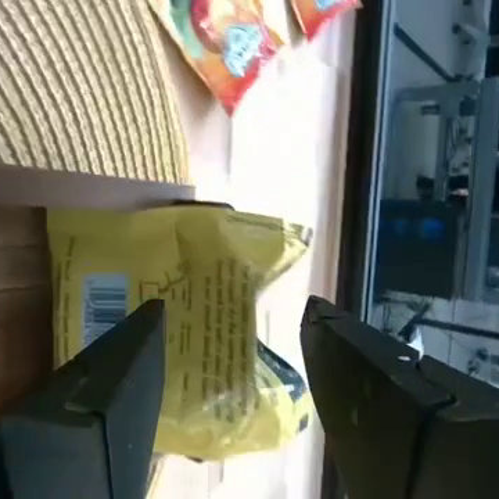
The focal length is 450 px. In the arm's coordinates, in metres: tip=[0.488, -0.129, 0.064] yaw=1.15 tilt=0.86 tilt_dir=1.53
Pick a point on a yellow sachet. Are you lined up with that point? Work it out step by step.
Yellow sachet: pixel (190, 333)
Spot straight below the gripper: (238, 322)
Offset right in the picture ≈ -0.006 m
Offset up in the picture ≈ -0.004 m
Picture right, in the arm's axes = (cos(yaw), sin(yaw)) = (cos(1.15), sin(1.15)) = (0.408, 0.913)
Picture up, in the arm's axes = (-sin(yaw), cos(yaw)) = (-0.913, 0.408)
Move = offset right × picture right + offset up × picture up = -0.006 × (0.408, 0.913) + (-0.004) × (-0.913, 0.408) = (0.001, -0.007) m
New position = tip + move = (0.488, -0.129) + (0.001, -0.007) = (0.489, -0.136) m
Length of the move = √(0.001² + (-0.007)²) = 0.007 m
Lined up (within 0.02 m)? 0.007 < 0.02, so yes
